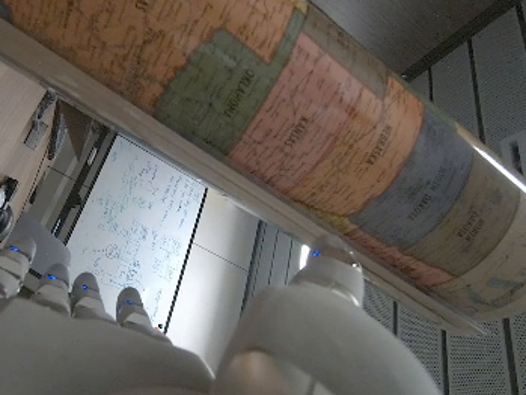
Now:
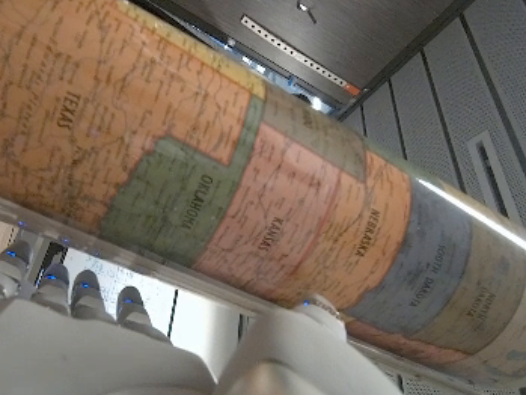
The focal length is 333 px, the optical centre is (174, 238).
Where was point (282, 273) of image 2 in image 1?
[301, 171]
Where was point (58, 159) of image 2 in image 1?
[131, 37]
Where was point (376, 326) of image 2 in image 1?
[375, 236]
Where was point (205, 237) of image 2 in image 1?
[241, 127]
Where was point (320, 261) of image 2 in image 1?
[335, 164]
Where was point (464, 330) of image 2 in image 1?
[453, 250]
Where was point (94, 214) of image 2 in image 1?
[152, 94]
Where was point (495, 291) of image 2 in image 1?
[485, 218]
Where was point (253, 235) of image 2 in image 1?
[282, 131]
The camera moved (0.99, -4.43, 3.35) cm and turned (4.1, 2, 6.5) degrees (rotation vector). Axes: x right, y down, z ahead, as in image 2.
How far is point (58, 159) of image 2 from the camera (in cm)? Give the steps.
Same point in image 1: (131, 37)
Lens distortion: small, but non-square pixels can throw off triangulation
Depth: about 12.7 cm
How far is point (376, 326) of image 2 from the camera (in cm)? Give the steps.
Same point in image 1: (375, 236)
Lens distortion: small, but non-square pixels can throw off triangulation
Depth: about 18.2 cm
